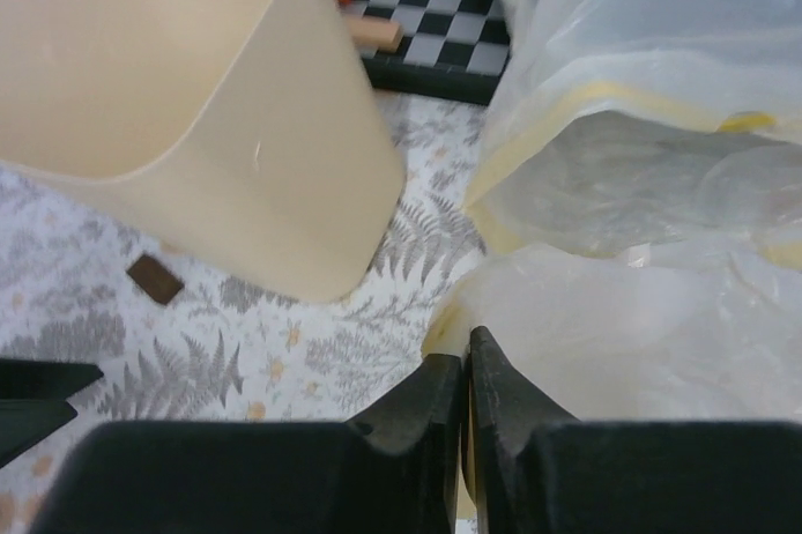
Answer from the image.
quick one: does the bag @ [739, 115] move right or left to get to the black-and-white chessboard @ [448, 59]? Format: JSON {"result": "left"}
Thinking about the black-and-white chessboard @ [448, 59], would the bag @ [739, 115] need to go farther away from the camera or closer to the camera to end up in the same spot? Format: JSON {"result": "farther"}
